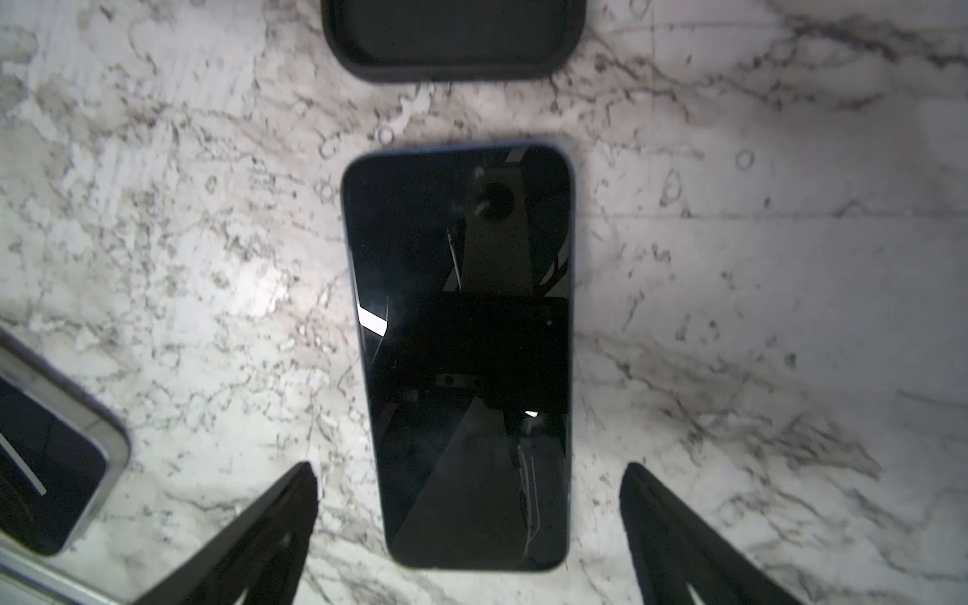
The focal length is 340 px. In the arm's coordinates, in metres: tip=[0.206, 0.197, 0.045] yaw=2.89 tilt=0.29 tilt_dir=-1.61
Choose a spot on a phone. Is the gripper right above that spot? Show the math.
Phone: at (459, 217)
Going straight down, the gripper lands at: (471, 428)
Gap right in the picture ≈ -0.003 m
Gap up in the picture ≈ 0.069 m
Picture right, in the arm's axes = (cos(yaw), sin(yaw)) = (cos(2.89), sin(2.89)) = (-0.969, 0.249)
Picture up, in the arm's axes = (-sin(yaw), cos(yaw)) = (-0.249, -0.969)
Move = gap right * picture right + gap up * picture up = -0.003 * (-0.969, 0.249) + 0.069 * (-0.249, -0.969) = (-0.014, -0.068) m
New position = tip + move = (0.206, 0.197) + (-0.014, -0.068) = (0.192, 0.129) m
Distance to move = sqrt((-0.014)^2 + (-0.068)^2) = 0.069 m
Lined up (within 0.02 m)? 0.069 >= 0.02, so no
